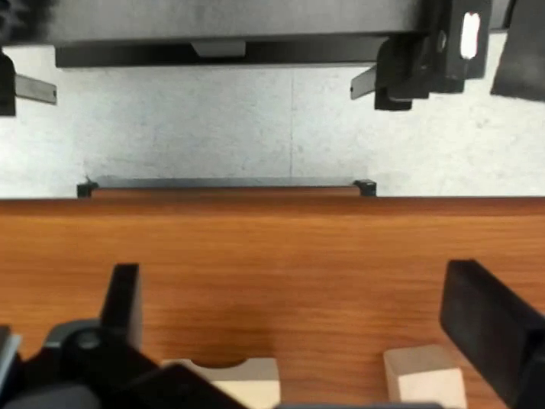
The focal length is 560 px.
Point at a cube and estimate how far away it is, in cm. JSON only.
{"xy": [427, 383], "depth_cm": 26.7}
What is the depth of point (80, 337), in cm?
11.4
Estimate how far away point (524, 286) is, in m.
0.283
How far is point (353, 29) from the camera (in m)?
0.278
